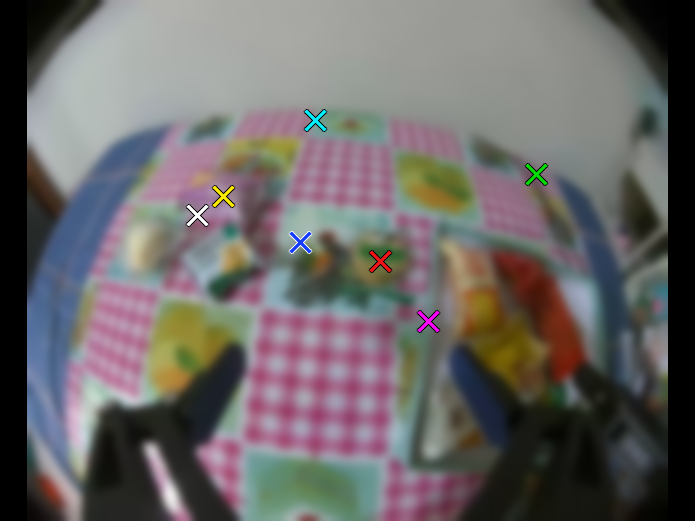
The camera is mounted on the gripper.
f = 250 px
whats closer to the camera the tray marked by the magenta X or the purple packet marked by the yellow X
the tray
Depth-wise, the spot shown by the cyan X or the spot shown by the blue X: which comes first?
the spot shown by the blue X
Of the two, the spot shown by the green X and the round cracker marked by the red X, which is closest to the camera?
the round cracker marked by the red X
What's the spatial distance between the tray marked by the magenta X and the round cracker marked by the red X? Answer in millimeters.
68 millimeters
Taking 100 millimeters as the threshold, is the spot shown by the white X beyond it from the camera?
yes
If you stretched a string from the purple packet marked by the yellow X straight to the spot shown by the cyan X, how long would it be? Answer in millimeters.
212 millimeters
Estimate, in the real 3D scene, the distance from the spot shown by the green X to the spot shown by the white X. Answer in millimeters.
570 millimeters
